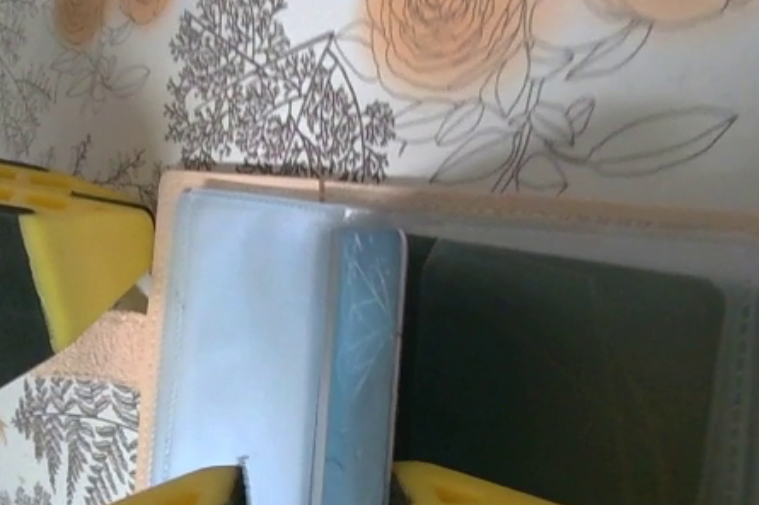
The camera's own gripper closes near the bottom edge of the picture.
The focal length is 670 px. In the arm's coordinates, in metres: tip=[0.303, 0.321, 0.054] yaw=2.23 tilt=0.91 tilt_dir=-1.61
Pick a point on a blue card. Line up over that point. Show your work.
Blue card: at (357, 379)
Where the gripper would land: (434, 457)
Gap right in the picture ≈ 0.004 m
Gap up in the picture ≈ 0.016 m
Picture right, in the arm's axes = (cos(yaw), sin(yaw)) = (cos(2.23), sin(2.23)) = (-0.612, 0.790)
Picture up, in the arm's axes = (-sin(yaw), cos(yaw)) = (-0.790, -0.612)
Move = gap right · picture right + gap up · picture up = 0.004 · (-0.612, 0.790) + 0.016 · (-0.790, -0.612) = (-0.015, -0.007) m
Goal = tip + move = (0.303, 0.321) + (-0.015, -0.007) = (0.288, 0.314) m
Distance to move = √((-0.015)² + (-0.007)²) = 0.017 m
Lined up already (within 0.02 m)? 0.017 < 0.02, so yes
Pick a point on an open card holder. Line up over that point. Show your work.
Open card holder: at (526, 210)
Where the gripper would land: (434, 457)
Gap right in the picture ≈ 0.015 m
Gap up in the picture ≈ 0.043 m
Picture right, in the arm's axes = (cos(yaw), sin(yaw)) = (cos(2.23), sin(2.23)) = (-0.612, 0.790)
Picture up, in the arm's axes = (-sin(yaw), cos(yaw)) = (-0.790, -0.612)
Move = gap right · picture right + gap up · picture up = 0.015 · (-0.612, 0.790) + 0.043 · (-0.790, -0.612) = (-0.043, -0.014) m
Goal = tip + move = (0.303, 0.321) + (-0.043, -0.014) = (0.260, 0.307) m
Distance to move = √((-0.043)² + (-0.014)²) = 0.045 m
Lined up already (within 0.02 m)? 0.045 ≥ 0.02, so no
